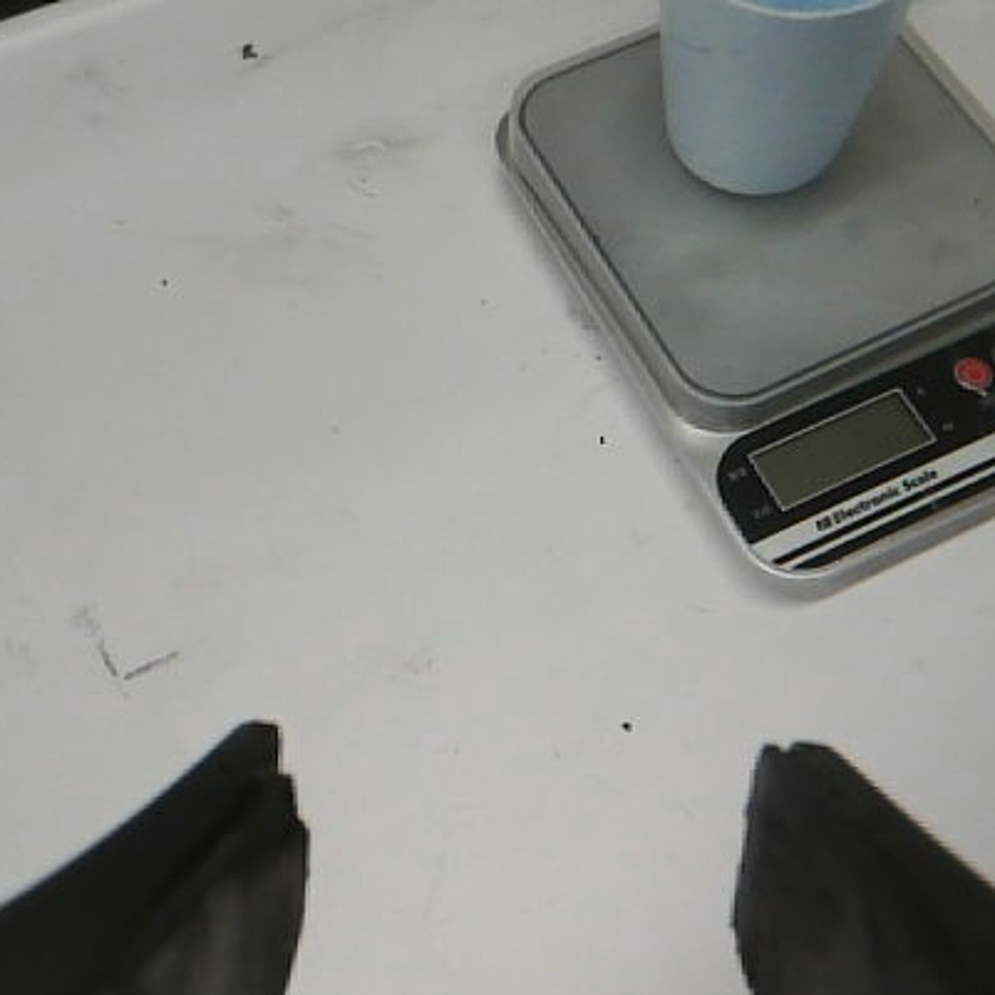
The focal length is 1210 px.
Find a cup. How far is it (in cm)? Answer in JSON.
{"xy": [770, 80], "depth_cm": 33.5}
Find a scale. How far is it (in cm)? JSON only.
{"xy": [874, 358], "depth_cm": 37.6}
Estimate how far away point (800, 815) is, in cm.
10.8
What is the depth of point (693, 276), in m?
0.379
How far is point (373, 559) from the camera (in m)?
0.380
